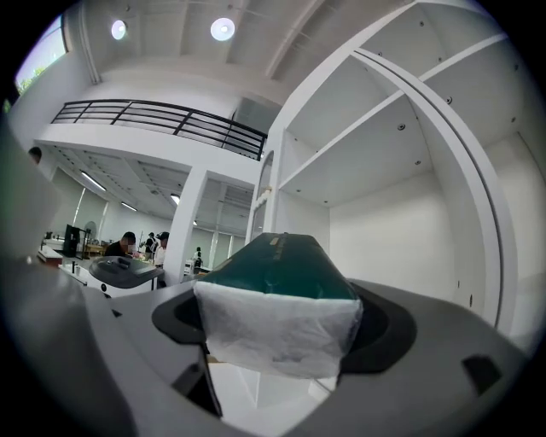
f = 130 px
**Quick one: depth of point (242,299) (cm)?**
6.4 cm.

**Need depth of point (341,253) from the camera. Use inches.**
16.4 in.

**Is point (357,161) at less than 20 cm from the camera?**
No.

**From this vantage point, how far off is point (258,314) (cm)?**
6.4 cm.

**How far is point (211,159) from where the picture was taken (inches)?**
64.5 in.

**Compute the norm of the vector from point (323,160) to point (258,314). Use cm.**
29.8 cm.

